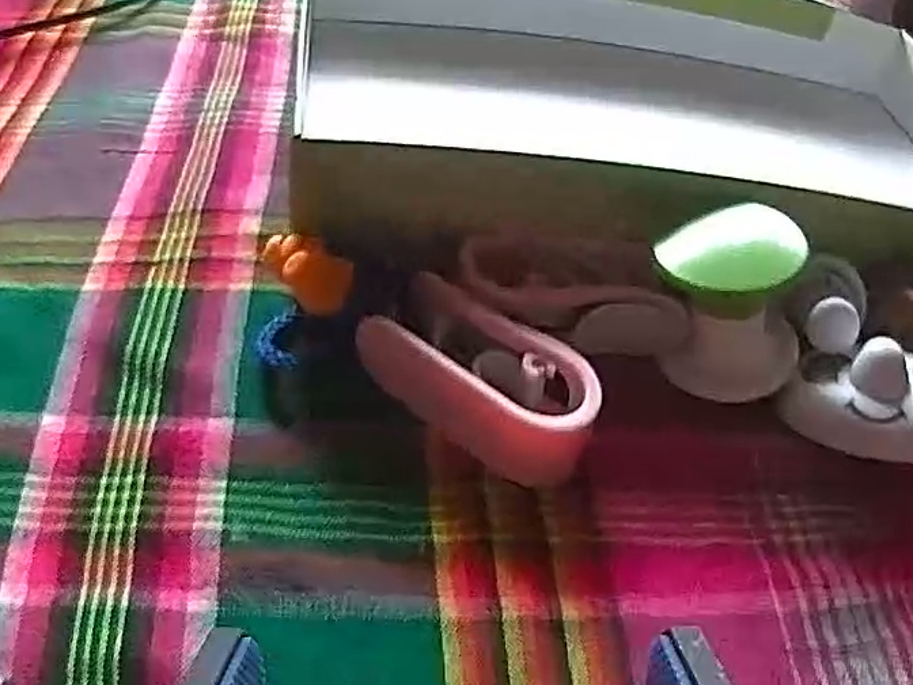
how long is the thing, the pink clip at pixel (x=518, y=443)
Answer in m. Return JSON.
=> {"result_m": 0.047}
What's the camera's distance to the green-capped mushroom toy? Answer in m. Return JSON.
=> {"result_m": 0.156}
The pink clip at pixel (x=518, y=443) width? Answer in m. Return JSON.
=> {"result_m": 0.025}
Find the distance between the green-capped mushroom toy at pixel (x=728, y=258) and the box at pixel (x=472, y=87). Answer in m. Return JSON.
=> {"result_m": 0.128}
